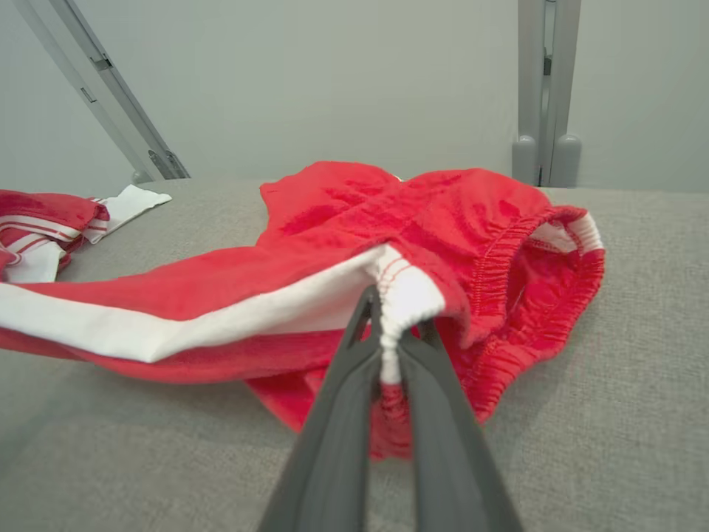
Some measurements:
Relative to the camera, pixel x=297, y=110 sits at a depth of 78.1 centimetres.
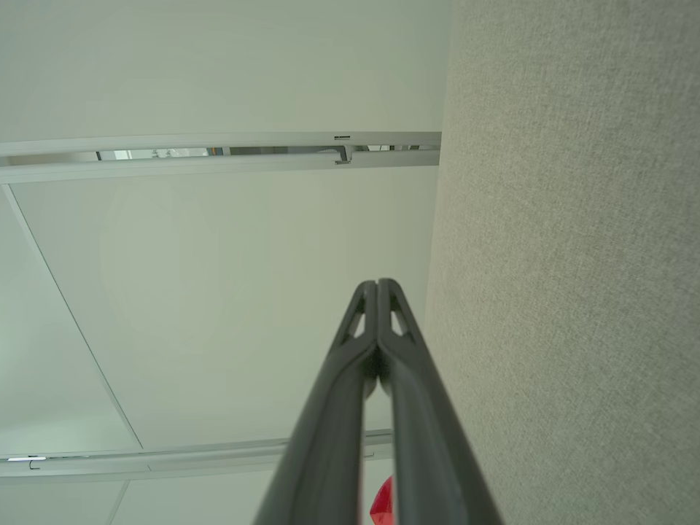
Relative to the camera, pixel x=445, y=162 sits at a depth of 42.7 centimetres.
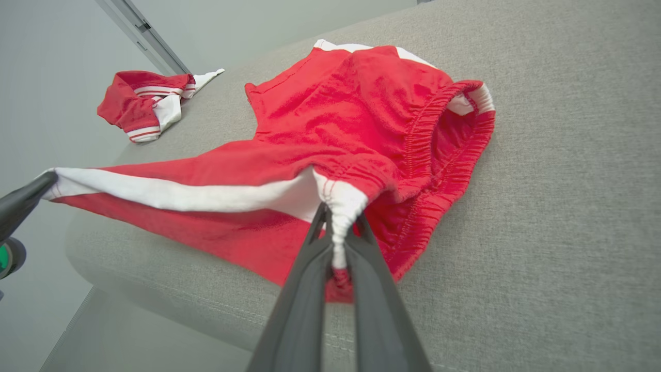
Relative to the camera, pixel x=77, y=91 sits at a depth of 75.4 centimetres.
